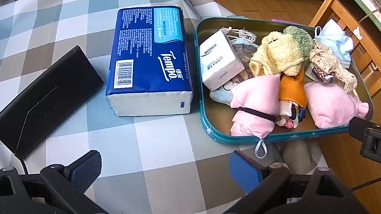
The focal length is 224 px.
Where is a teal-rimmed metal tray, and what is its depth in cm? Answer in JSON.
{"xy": [281, 138], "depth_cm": 24.8}
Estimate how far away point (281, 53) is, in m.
0.25
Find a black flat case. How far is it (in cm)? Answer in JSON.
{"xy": [45, 101], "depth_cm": 25.8}
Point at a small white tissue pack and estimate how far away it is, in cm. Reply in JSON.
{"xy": [220, 59], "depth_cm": 26.4}
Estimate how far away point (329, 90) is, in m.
0.25
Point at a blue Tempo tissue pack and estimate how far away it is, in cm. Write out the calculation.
Position in the image: (151, 59)
Opposite edges: (110, 62), (187, 58)
Apparent span = sqrt((187 - 110)**2 + (62 - 58)**2) = 77 px
Physical span ~ 9.3 cm
Distance = focal length * physical span / apparent span = 224 * 9.3 / 77 = 27.1 cm
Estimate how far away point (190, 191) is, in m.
0.24
